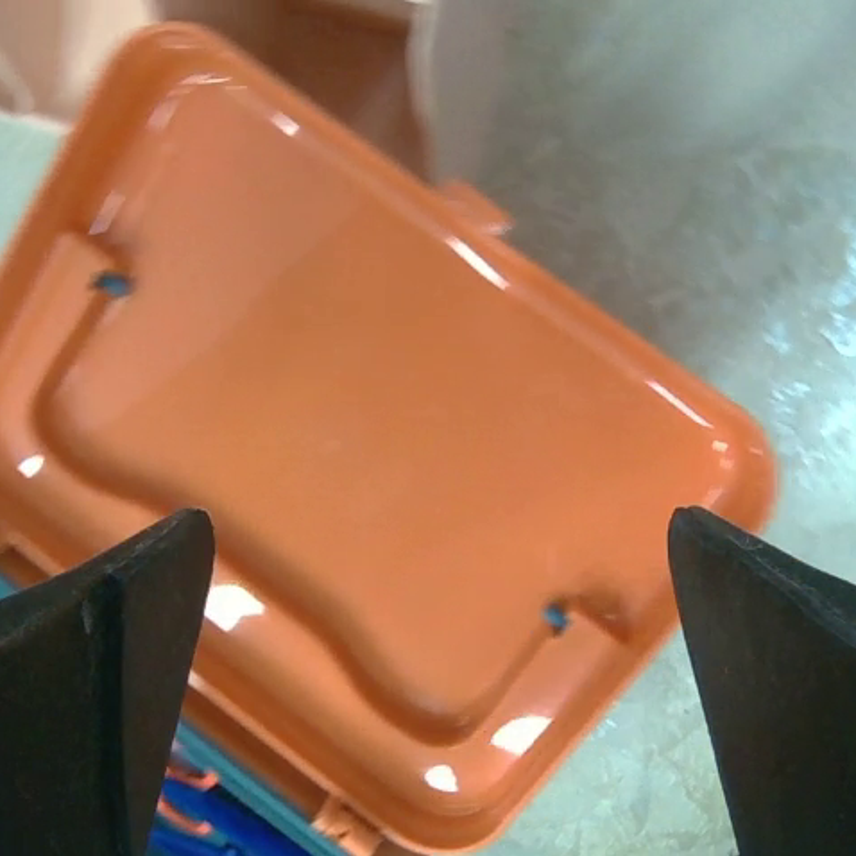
fingers to the orange lid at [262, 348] forward along the tool axis (m):
0.09
the orange lid side relative to gripper (left/right):
left
